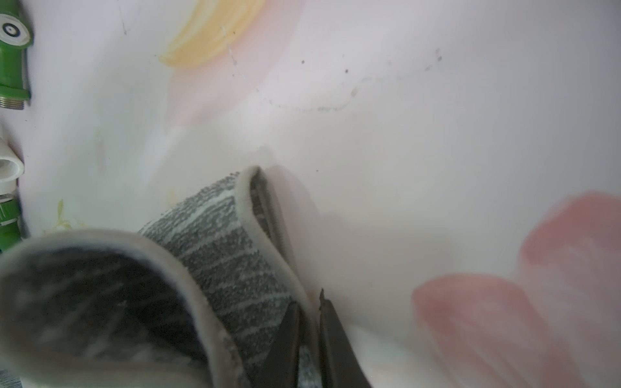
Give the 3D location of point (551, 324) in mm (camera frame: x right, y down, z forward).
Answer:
(76, 38, 67)

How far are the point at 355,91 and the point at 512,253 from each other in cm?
7.4

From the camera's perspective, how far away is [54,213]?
253mm

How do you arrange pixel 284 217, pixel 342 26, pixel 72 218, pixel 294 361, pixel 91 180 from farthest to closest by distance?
pixel 72 218
pixel 91 180
pixel 284 217
pixel 342 26
pixel 294 361

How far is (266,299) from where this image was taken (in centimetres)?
9.3

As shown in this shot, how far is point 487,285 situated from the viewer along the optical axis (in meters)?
0.073

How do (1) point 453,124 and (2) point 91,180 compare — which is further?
(2) point 91,180

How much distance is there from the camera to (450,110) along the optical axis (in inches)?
2.87

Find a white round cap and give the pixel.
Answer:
(11,31)

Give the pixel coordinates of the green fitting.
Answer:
(13, 70)

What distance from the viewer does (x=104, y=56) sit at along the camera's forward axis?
166 millimetres

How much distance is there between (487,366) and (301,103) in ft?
0.381

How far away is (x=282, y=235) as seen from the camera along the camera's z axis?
109mm

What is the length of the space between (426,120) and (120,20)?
209mm

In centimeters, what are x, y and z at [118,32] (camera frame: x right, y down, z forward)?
(-13.5, -10.6, 15.5)

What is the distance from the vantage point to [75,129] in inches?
8.01

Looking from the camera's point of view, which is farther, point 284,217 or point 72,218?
point 72,218

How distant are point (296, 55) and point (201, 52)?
62 millimetres

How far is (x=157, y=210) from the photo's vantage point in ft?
0.511
